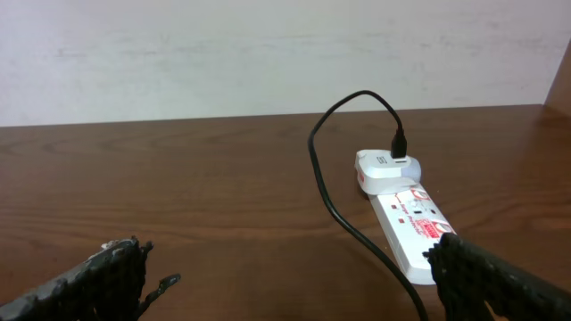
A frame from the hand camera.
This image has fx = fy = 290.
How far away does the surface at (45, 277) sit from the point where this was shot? About 28.8 cm
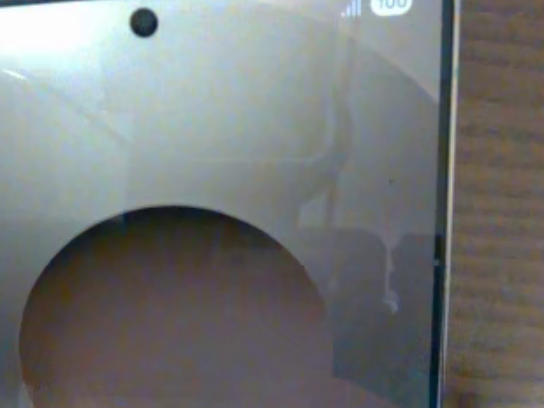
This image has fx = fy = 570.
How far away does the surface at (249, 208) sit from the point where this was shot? About 8.5 cm
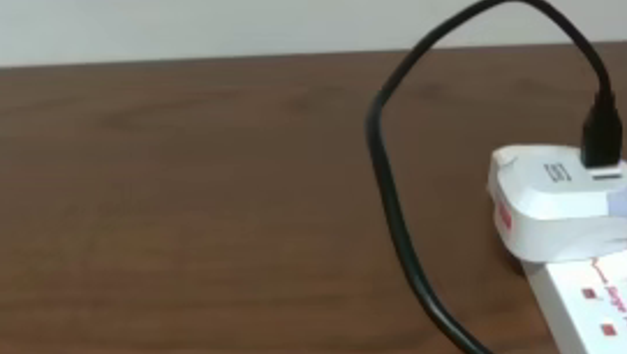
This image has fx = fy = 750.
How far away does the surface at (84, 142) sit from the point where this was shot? About 49.6 cm
